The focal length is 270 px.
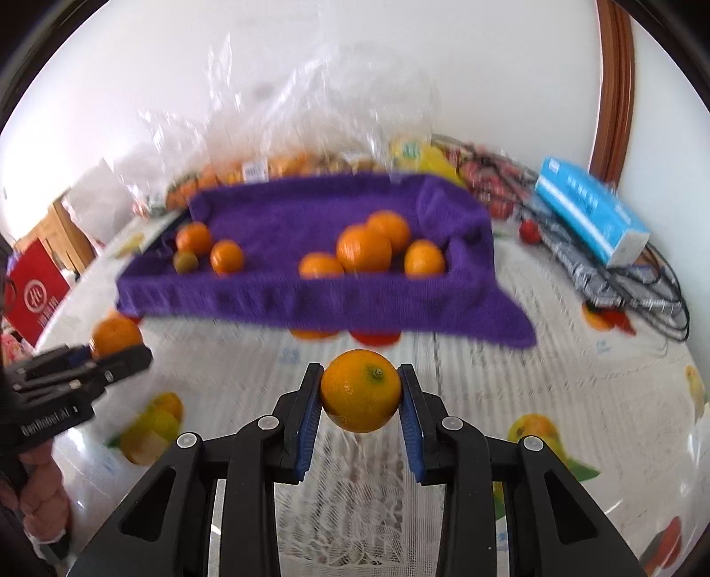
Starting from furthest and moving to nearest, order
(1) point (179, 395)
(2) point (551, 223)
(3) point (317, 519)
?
(2) point (551, 223) > (1) point (179, 395) > (3) point (317, 519)

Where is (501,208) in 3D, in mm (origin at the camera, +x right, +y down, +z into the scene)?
(170, -112, 284)

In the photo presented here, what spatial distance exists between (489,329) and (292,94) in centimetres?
34.3

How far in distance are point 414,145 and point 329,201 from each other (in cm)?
15.5

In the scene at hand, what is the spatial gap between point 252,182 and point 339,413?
0.338 m

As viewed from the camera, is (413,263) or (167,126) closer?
(413,263)

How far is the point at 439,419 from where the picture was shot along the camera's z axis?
0.081m

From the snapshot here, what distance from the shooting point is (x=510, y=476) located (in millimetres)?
61

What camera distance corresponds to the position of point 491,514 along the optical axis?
42mm

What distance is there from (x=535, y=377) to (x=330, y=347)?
0.142 m

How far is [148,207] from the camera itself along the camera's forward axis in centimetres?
35.0

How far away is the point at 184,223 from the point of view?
30.1 centimetres

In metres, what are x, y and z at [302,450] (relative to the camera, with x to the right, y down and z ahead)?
(-0.017, 0.044, 0.072)

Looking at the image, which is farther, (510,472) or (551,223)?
(551,223)

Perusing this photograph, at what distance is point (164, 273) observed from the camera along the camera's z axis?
0.808ft

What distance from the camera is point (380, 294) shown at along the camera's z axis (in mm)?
173

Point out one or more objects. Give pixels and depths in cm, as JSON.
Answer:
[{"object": "purple towel-lined tray", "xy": [311, 292], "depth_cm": 17.7}]

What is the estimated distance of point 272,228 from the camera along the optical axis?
290mm
